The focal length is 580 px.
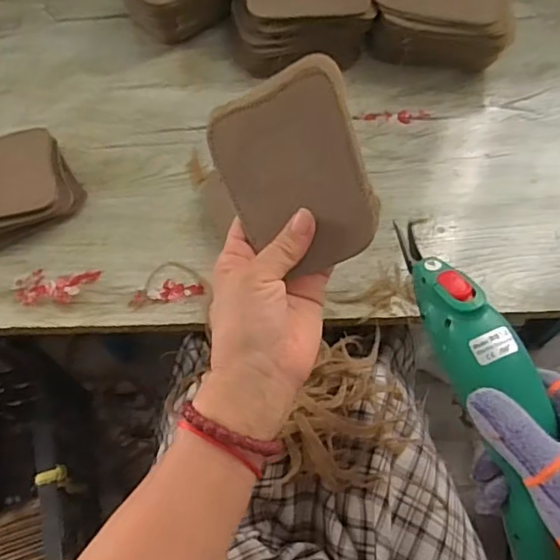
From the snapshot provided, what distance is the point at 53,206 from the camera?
0.510 meters

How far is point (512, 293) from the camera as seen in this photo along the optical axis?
1.642 feet

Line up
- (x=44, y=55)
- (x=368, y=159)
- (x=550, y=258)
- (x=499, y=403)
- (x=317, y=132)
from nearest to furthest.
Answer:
(x=499, y=403) < (x=317, y=132) < (x=550, y=258) < (x=368, y=159) < (x=44, y=55)

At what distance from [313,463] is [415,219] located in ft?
0.799

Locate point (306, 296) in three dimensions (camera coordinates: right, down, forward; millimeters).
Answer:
(17, 11, 378)

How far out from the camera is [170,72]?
0.621 metres

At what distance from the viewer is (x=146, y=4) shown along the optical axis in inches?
23.67

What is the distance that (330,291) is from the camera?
505mm

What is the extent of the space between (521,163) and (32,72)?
20.01 inches

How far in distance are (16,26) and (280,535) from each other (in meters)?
0.605

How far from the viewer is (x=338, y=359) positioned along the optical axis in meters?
0.475

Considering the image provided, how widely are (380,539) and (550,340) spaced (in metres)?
0.722

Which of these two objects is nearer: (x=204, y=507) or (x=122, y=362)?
(x=204, y=507)

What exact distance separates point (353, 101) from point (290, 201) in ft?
0.917

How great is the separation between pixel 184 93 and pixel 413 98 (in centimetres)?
23.5

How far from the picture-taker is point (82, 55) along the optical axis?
63.7 cm

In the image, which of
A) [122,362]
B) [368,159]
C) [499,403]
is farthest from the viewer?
[122,362]

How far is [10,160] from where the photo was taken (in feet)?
1.717

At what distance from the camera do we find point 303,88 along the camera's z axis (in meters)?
0.362

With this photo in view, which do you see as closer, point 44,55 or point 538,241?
point 538,241

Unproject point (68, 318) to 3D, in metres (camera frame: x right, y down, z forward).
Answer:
(-0.180, 0.034, 0.489)

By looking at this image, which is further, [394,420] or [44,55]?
[44,55]

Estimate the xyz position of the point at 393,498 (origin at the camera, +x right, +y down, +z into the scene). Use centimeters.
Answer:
(8.7, 16.8, 43.3)
